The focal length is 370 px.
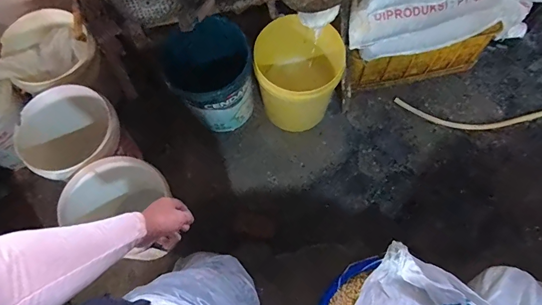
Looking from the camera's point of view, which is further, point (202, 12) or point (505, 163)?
point (505, 163)

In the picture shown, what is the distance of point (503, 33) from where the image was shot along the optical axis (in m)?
1.525

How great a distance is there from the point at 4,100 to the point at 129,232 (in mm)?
992

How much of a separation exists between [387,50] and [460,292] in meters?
0.800

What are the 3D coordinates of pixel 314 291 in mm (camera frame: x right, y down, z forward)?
(157, 501, 1343)

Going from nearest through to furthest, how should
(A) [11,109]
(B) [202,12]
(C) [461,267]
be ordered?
1. (B) [202,12]
2. (A) [11,109]
3. (C) [461,267]

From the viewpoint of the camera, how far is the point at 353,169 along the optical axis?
1492 mm

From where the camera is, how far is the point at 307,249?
55.71 inches

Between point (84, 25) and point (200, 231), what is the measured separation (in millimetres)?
850

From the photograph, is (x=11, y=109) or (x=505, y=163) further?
(x=505, y=163)

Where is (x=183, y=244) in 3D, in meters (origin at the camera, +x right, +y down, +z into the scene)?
(-0.325, 0.341, 1.388)

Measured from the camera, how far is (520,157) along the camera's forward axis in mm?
1440

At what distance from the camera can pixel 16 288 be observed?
337 mm

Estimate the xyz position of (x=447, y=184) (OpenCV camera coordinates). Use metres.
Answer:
(0.672, 0.123, 1.416)

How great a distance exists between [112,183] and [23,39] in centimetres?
63.1

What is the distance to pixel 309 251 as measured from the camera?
55.54 inches

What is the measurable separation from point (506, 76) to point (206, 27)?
1.261 metres

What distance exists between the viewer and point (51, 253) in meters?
0.394

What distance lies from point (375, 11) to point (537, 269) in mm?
1081

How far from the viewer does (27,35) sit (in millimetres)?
1350

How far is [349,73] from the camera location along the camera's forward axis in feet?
4.629

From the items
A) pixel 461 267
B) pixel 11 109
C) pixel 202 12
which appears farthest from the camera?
pixel 461 267
